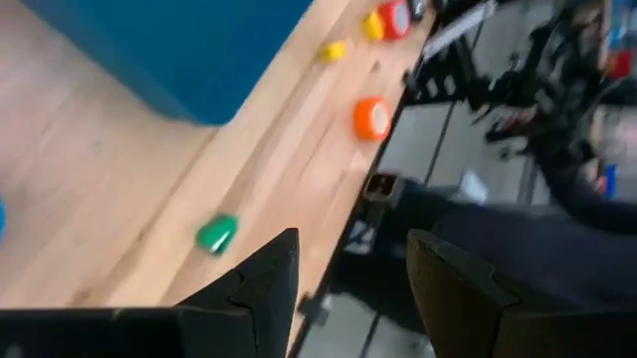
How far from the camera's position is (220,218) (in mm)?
306

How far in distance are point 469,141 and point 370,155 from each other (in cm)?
326.0

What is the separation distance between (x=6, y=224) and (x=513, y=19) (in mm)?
4887

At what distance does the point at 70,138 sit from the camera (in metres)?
0.220

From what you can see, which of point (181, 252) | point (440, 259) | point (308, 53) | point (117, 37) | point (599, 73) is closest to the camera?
point (440, 259)

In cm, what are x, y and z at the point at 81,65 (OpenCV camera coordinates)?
(-16.8, -8.2, 22.3)

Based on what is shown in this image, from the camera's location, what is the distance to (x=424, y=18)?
61.8 cm

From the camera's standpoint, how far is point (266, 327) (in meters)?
0.067

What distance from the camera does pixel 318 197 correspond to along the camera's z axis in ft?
1.356

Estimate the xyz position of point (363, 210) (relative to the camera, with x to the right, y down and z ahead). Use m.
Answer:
(0.063, 0.041, 0.477)

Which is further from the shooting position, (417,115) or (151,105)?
(417,115)

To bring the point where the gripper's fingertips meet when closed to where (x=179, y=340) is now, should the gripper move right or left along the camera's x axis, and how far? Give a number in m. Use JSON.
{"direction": "left", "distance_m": 0.026}

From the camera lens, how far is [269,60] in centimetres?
26.1

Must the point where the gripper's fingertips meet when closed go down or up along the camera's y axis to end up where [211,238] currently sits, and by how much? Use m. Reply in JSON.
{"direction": "down", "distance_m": 0.031}

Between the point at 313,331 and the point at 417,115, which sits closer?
the point at 313,331

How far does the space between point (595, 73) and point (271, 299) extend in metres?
0.827

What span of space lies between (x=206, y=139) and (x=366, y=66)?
0.943 feet

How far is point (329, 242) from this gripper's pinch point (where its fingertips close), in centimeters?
32.8

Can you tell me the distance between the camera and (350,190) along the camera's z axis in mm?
463

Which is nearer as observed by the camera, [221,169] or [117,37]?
[117,37]

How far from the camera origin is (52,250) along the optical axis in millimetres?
215

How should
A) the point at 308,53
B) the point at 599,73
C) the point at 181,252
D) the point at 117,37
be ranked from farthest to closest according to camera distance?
the point at 599,73 → the point at 308,53 → the point at 181,252 → the point at 117,37

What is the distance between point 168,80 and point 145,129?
0.047 metres

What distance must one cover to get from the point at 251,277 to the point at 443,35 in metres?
0.690

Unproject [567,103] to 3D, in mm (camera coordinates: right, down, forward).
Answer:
(480, -153, 620)

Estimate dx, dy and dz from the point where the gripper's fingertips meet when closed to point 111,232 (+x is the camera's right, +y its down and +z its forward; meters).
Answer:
(-0.168, 0.018, 0.131)

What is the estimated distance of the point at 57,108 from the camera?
21.5 centimetres
